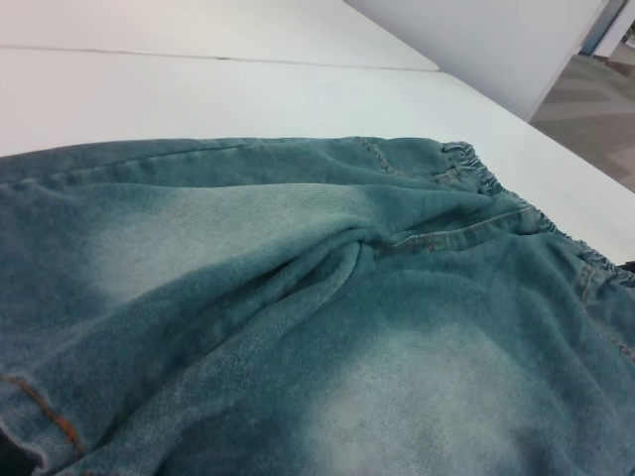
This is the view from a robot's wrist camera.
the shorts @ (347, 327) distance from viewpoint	328 millimetres
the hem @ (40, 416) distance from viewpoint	196 millimetres
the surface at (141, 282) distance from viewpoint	295 millimetres
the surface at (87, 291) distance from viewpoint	278 millimetres
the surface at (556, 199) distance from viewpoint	655 millimetres
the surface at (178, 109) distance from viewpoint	468 millimetres
